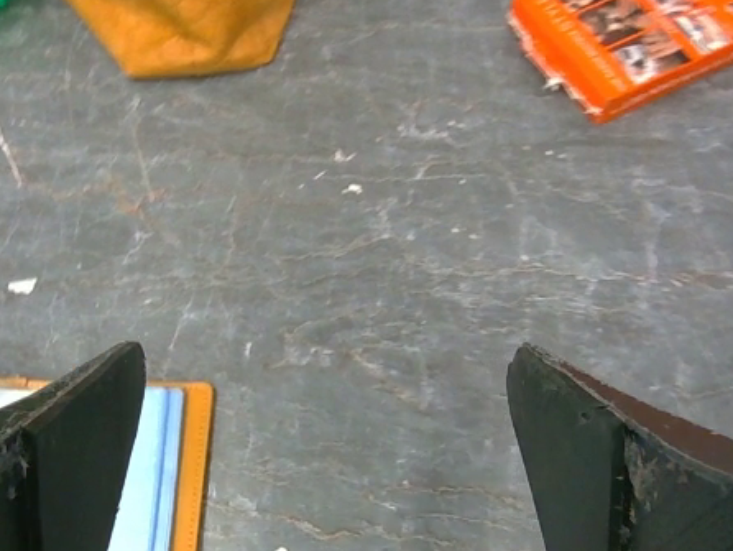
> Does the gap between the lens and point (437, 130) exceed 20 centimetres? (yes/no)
Yes
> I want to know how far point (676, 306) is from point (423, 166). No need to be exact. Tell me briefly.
Somewhere around 16 centimetres.
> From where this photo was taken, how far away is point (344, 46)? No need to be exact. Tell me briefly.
That's 43 centimetres.
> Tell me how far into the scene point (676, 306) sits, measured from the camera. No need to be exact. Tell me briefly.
I'd estimate 34 centimetres.
